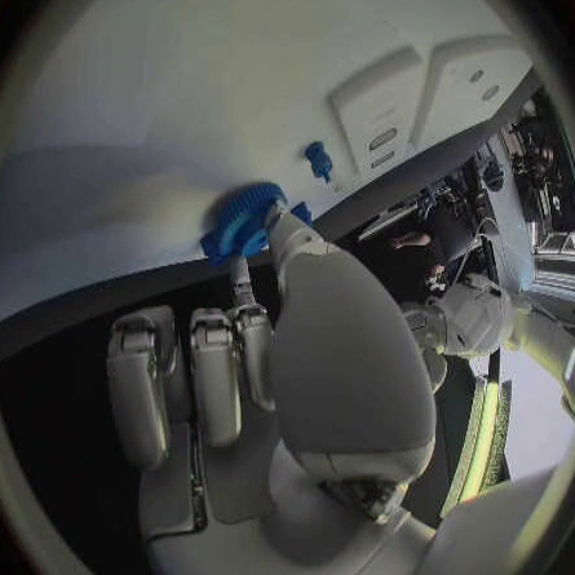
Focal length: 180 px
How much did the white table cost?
The photo can't show what the table cost, so I can't tell.
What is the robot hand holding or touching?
It is gripping a blue toothed part that looks like a gear.
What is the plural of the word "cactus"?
Cacti or cactuses
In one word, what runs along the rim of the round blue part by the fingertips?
Teeth
Quick one: depth of the gear @ <246, 220>?
approximately 0.122 m
